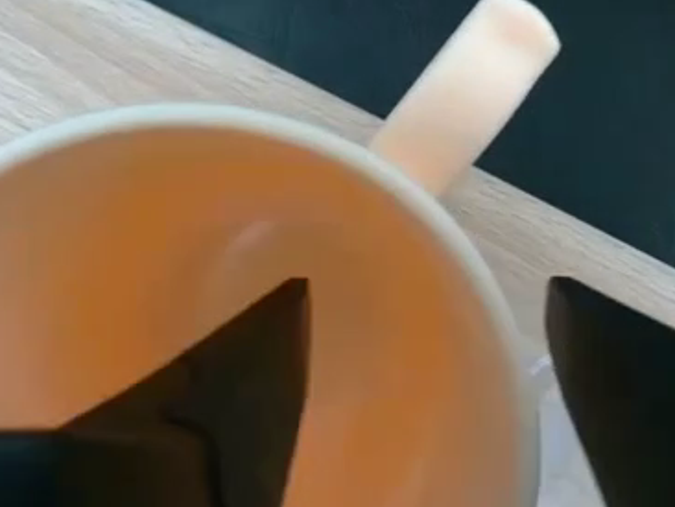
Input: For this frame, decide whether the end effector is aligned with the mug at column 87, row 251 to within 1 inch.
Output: no
